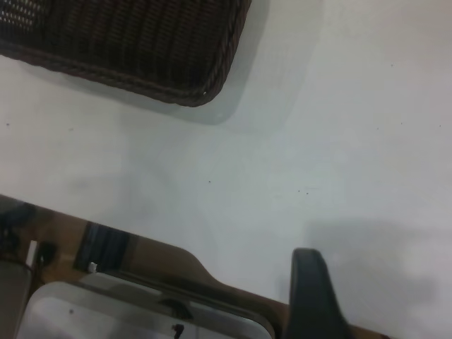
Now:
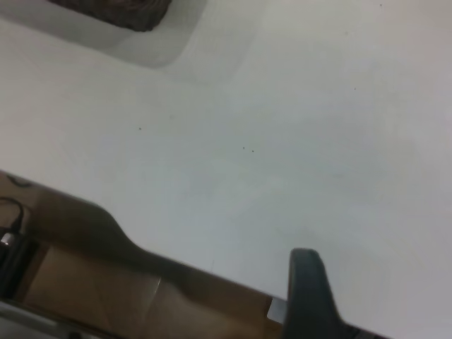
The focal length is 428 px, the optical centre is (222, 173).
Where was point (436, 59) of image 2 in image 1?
out of view
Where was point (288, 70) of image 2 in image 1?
[336, 111]
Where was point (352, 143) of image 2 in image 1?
[401, 178]
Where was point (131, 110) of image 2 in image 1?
[200, 166]
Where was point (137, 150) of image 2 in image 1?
[209, 201]
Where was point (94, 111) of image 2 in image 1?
[170, 170]
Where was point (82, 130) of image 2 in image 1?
[163, 188]
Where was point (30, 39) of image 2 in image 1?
[110, 110]
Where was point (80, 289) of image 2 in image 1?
[175, 251]
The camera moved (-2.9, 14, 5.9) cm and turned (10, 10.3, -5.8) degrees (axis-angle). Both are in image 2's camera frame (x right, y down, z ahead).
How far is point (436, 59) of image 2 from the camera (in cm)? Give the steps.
Same point in image 1: out of view, so can't triangulate
Depth by eye ≈ 48.0 cm
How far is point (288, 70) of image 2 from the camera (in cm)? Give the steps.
Same point in image 1: (336, 111)
Lens distortion: small
Without the rotation = (336, 111) rotated by (-10, -10.3, 5.8) degrees = (258, 194)
Parallax in y = 194 - 70 = 124 px
Pixels from centre = 194 - 173 = 21 px
Depth = (focal length · move down - pixels from centre · move ahead) / parallax = (428 · 14 - 21 · 5.9) / 124 = (5992 - 123.9) / 124 = 5868.1 / 124 = 47.3 cm
